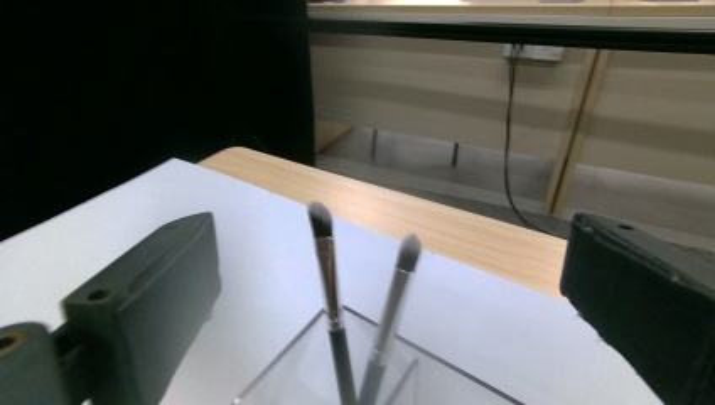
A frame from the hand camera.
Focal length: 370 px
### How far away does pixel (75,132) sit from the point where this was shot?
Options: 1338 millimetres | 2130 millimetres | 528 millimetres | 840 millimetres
840 millimetres

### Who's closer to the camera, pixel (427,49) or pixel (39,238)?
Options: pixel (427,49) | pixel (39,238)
pixel (39,238)

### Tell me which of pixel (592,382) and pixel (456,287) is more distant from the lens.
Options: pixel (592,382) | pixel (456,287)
pixel (456,287)

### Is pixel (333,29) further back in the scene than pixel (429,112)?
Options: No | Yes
No

